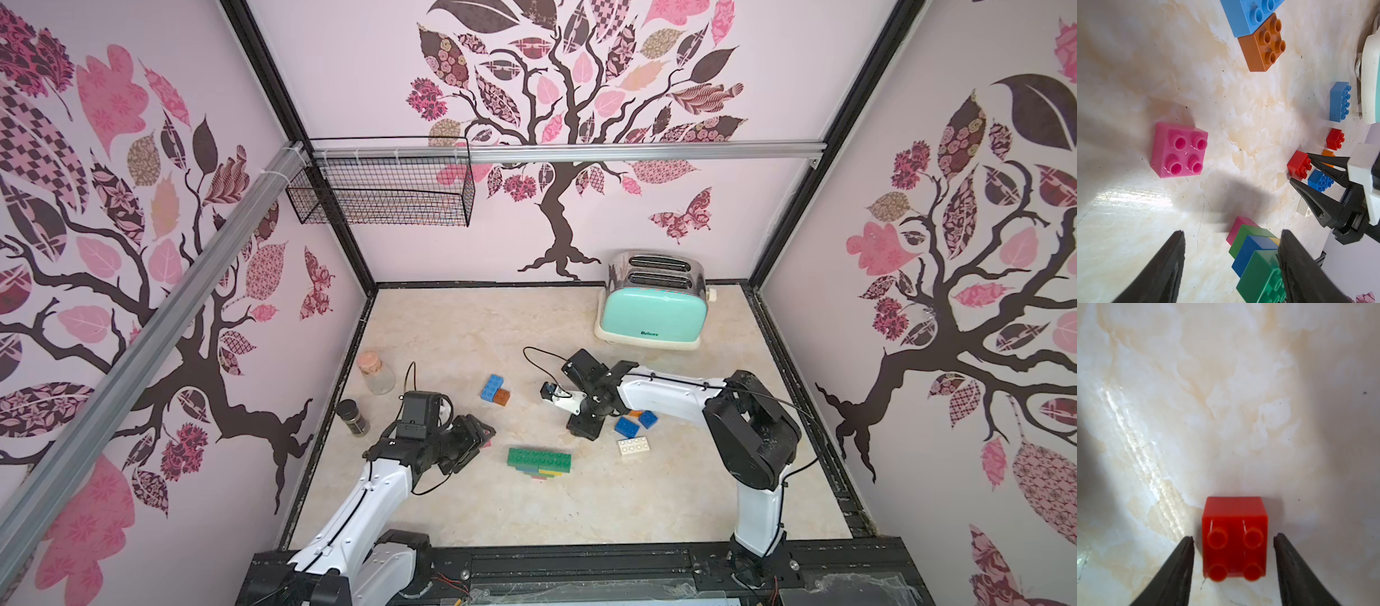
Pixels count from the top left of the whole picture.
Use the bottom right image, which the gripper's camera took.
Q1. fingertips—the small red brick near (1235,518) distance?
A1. 1.0 inches

